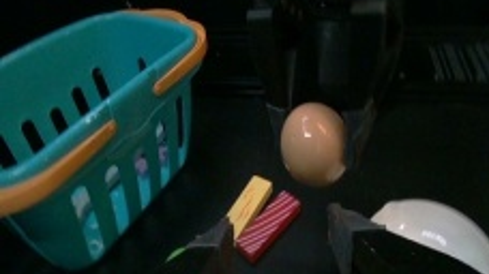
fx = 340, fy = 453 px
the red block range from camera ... 0.37 metres
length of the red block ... 0.08 metres
